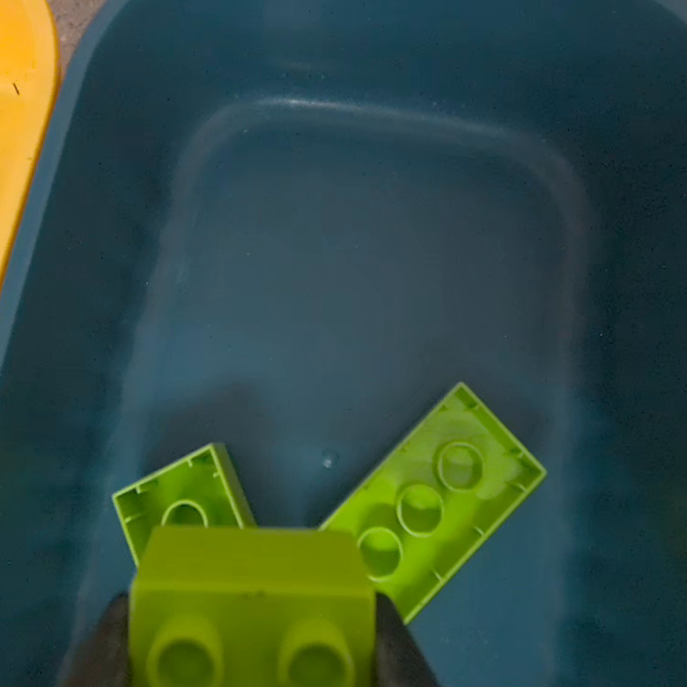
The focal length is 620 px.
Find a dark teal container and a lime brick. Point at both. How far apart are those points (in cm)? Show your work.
Dark teal container: at (412, 161), depth ~ 20.9 cm
Lime brick: at (191, 491), depth ~ 17.3 cm
Offset in the image plane ~ 11.7 cm
Depth offset = 20.9 - 17.3 = 3.6 cm
Straight-line distance = sqrt(offset in the image plane**2 + depth offset**2) = sqrt(11.7**2 + 3.6**2) = 12.2 cm
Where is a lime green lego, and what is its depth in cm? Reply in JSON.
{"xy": [454, 480], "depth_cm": 16.9}
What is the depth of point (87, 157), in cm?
16.0
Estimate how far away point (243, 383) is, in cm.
19.8
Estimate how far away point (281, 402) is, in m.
0.196
